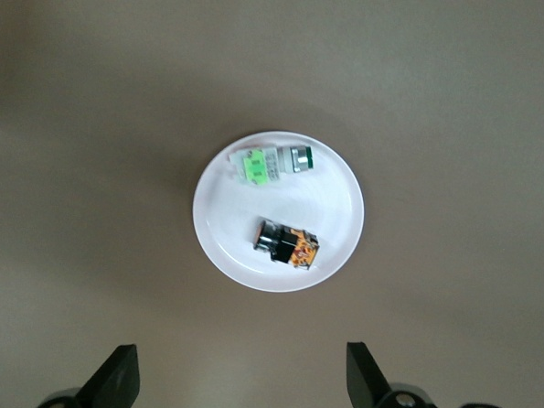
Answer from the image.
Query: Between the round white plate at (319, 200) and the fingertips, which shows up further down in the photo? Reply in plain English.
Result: In the photo, the fingertips appear further down.
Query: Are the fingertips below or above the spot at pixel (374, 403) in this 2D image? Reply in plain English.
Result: In the 2D image, the fingertips are above the spot at pixel (374, 403).
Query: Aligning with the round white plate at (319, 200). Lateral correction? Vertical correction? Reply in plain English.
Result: Jog 0.073 metres to the right and 0.055 metres up.
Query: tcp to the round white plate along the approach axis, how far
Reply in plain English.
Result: Looks like 0.234 metres.
